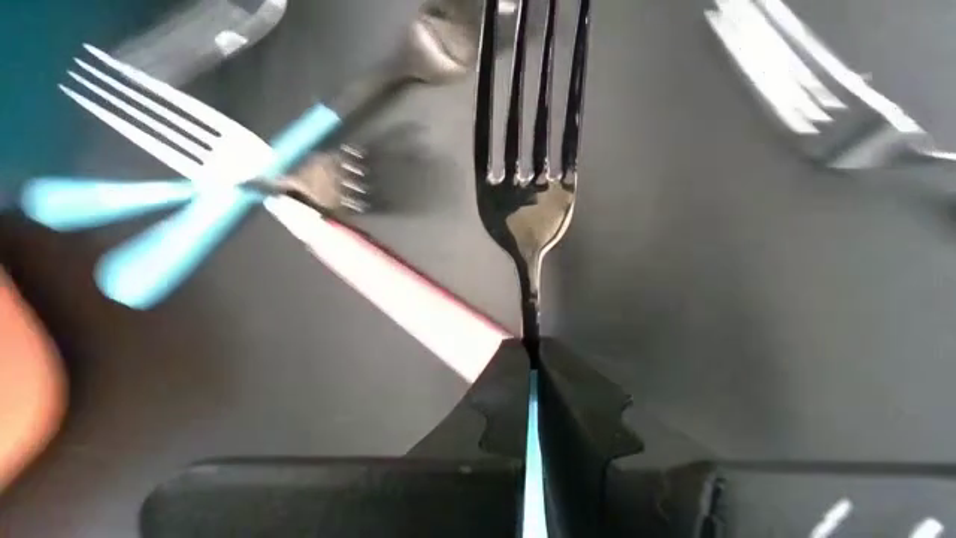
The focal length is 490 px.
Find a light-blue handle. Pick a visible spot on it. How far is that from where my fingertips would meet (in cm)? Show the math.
Where the fingertips would meet: pixel (527, 358), depth ≈ 11.0 cm
Light-blue handle: pixel (75, 203), depth ≈ 18.9 cm
Ahead = object depth - fingertip depth = 18.9 - 11.0 = 7.9 cm
Right of the fingertips ≈ -17.1 cm
Down from the fingertips ≈ -4.7 cm
Distance = √(ahead² + right² + down²) = √(7.9² + (-17.1)² + (-4.7)²) = 19.4 cm
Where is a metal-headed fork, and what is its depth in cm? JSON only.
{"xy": [526, 196], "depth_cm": 10.8}
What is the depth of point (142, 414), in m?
0.182
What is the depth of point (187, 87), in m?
0.183
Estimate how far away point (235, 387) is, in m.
0.175
